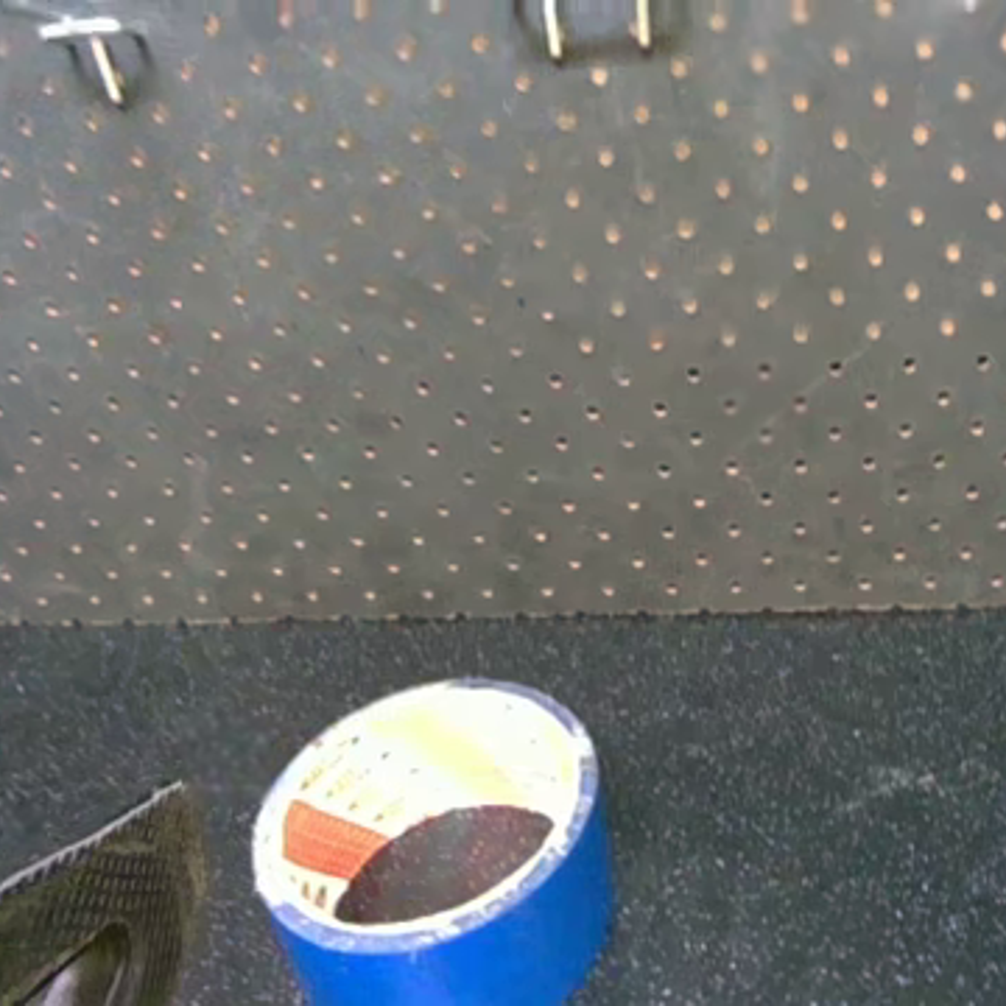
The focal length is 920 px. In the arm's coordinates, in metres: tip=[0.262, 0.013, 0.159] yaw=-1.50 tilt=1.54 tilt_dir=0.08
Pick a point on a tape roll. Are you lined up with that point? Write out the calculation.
Tape roll: pixel (437, 937)
Where the gripper would land, going straight down: below the image
Gap right in the image ≈ -0.052 m
Gap up in the image ≈ 0.058 m
Image right, in the arm's axes = (cos(yaw), sin(yaw)) = (cos(-1.50), sin(-1.50)) = (0.071, -0.997)
Image up, in the arm's axes = (-sin(yaw), cos(yaw)) = (0.997, 0.071)
Move = gap right * image right + gap up * image up = -0.052 * (0.071, -0.997) + 0.058 * (0.997, 0.071) = (0.054, 0.056) m
Goal = tip + move = (0.262, 0.013) + (0.054, 0.056) = (0.316, 0.069) m
Distance to move = sqrt(0.054^2 + 0.056^2) = 0.078 m
Lined up (within 0.02 m)? 0.078 >= 0.02, so no
